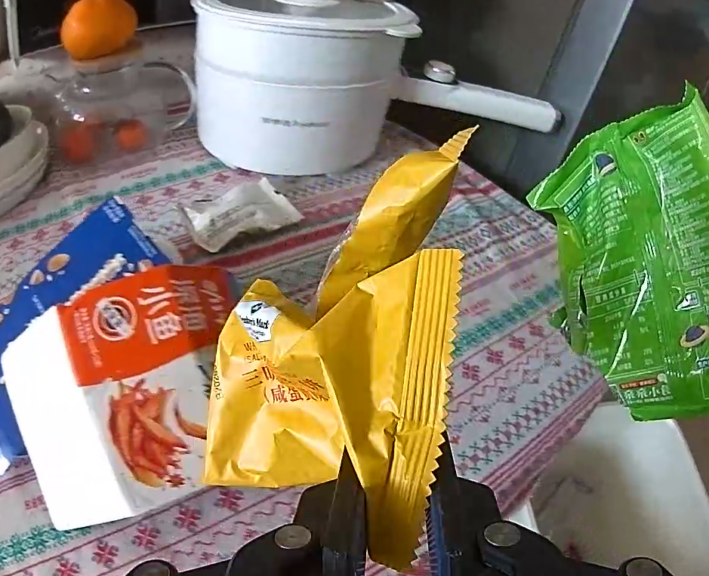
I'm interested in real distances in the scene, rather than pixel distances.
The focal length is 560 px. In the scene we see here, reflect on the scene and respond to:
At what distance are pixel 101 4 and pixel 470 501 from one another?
50.8 cm

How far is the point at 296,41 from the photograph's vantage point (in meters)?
0.367

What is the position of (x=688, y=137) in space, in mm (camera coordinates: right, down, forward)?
(166, -81, 185)

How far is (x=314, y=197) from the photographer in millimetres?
477

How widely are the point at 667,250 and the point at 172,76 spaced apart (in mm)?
494

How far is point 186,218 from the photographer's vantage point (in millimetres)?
402

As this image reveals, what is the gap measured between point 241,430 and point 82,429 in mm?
160

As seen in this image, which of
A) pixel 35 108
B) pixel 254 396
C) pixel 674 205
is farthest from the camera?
pixel 35 108

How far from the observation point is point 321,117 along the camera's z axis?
43.2 cm

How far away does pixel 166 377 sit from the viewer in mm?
237

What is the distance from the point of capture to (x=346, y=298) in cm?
10.0

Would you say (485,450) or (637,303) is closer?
(637,303)

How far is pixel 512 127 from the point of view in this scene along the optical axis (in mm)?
620

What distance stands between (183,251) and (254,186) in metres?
0.095

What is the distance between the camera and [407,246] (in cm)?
10.9

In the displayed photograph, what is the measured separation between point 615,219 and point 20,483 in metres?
0.396

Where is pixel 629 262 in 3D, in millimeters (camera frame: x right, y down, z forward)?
(150, -17, 227)

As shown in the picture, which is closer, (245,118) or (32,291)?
(32,291)

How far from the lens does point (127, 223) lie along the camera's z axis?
28.1 centimetres

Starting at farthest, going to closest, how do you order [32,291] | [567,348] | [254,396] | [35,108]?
1. [35,108]
2. [567,348]
3. [32,291]
4. [254,396]

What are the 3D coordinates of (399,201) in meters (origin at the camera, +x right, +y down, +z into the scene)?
(0.010, -0.020, 0.105)

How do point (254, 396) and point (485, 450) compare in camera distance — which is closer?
point (254, 396)

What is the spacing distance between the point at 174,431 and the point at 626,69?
0.633m
